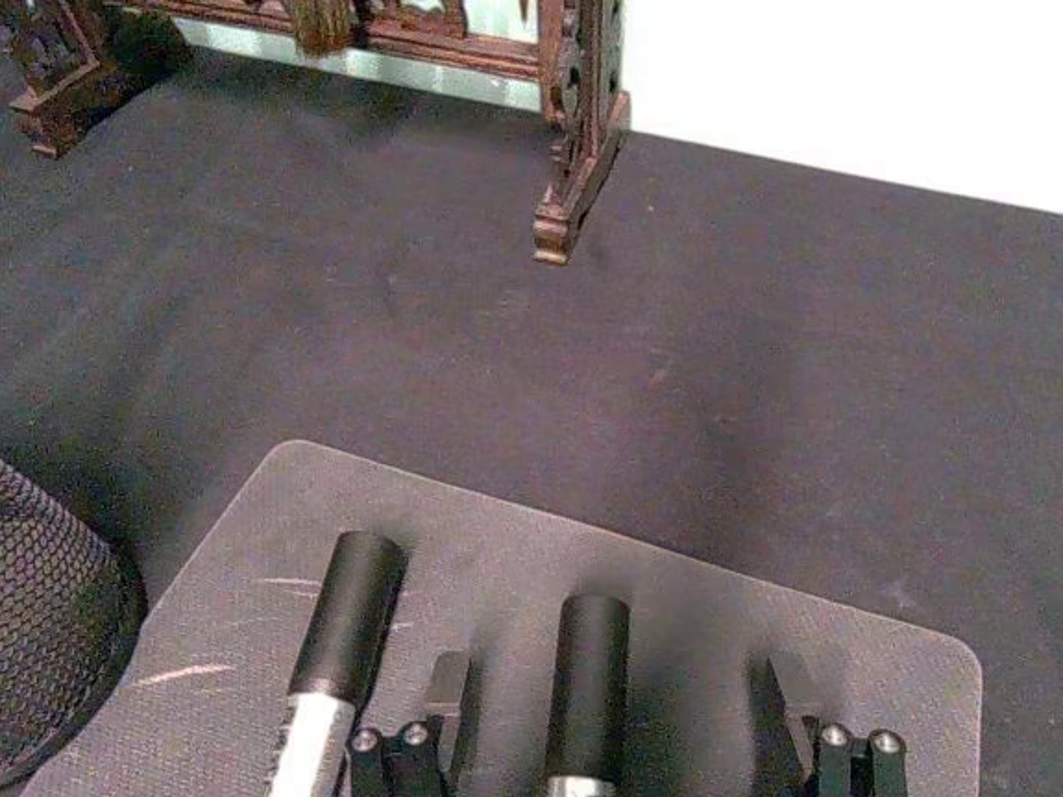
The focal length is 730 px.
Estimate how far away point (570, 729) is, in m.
0.176
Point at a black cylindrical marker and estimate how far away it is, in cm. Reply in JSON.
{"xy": [357, 600], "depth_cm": 19.6}
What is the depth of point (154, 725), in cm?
19.6
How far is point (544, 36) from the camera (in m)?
0.262
